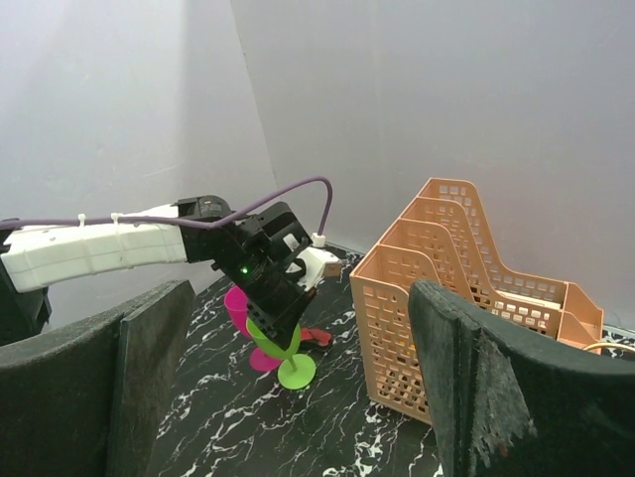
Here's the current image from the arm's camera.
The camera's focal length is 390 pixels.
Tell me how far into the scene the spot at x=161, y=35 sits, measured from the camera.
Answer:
~32.5 in
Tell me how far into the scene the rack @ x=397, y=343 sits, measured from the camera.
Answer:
~22.0 in
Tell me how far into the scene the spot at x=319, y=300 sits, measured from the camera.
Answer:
~36.0 in
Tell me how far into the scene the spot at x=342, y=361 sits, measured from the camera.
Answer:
~29.7 in
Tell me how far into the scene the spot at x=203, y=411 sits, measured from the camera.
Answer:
~28.0 in
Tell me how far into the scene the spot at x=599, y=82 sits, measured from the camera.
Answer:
~22.7 in
